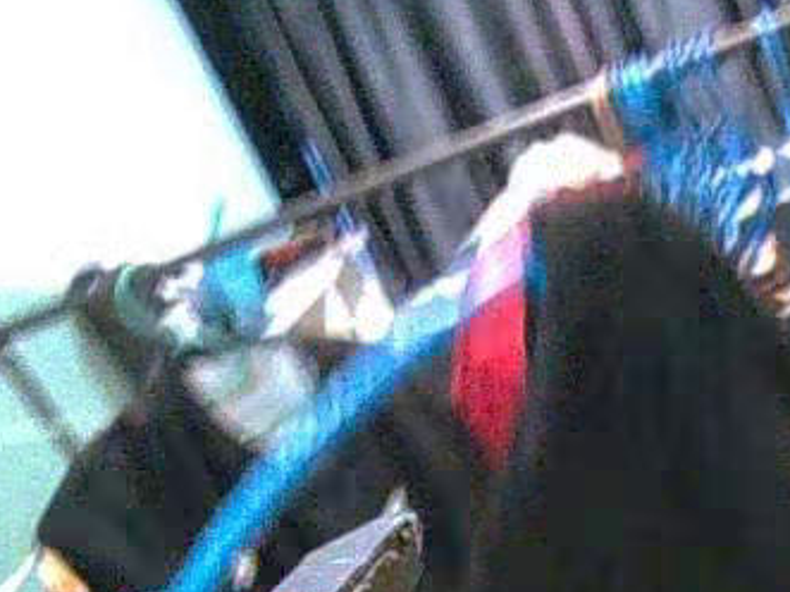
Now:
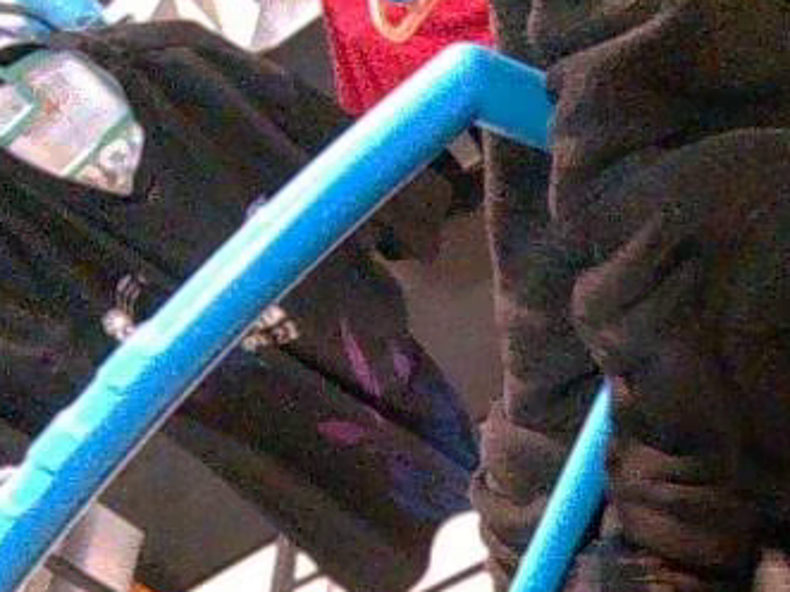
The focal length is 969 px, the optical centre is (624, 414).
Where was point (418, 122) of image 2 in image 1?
moved
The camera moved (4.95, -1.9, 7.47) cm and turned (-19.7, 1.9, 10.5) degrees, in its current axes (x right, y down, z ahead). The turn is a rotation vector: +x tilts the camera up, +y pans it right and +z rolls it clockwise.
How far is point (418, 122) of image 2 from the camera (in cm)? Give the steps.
In image 1: it moved, so can't triangulate
Depth ≈ 8.3 cm
